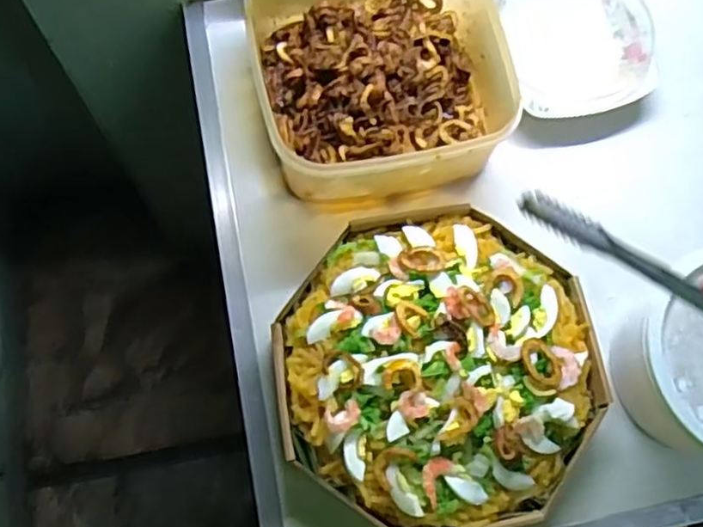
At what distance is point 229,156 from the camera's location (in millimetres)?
627

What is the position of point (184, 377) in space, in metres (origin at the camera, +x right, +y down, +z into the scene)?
(-0.315, 0.215, 1.296)

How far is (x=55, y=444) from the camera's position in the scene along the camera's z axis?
1.23 meters

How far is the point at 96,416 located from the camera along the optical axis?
4.082 ft

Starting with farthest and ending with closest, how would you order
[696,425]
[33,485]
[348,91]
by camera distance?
[33,485] → [348,91] → [696,425]

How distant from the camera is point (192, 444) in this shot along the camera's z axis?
128.3cm

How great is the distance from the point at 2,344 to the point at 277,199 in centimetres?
81.7

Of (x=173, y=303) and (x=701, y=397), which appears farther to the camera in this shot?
(x=173, y=303)

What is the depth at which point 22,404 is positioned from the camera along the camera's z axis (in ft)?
4.12

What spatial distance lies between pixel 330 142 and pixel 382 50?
0.317 ft

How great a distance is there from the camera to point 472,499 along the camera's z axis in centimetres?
51.2

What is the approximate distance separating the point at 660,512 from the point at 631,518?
0.02m

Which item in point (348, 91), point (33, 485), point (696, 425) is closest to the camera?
point (696, 425)

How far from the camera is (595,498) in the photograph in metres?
0.56

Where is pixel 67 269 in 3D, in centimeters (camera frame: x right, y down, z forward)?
(-54.2, 1.1, 130.9)

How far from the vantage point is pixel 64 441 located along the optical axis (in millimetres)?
1231

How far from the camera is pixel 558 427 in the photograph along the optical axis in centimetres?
53.1

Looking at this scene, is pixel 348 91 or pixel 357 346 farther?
pixel 348 91

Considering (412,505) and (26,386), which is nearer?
(412,505)

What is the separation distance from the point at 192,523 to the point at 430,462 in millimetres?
867

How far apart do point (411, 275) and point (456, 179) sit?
0.422ft

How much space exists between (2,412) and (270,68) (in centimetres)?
84.1

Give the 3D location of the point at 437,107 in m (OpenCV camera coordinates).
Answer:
(0.080, -0.144, 0.629)
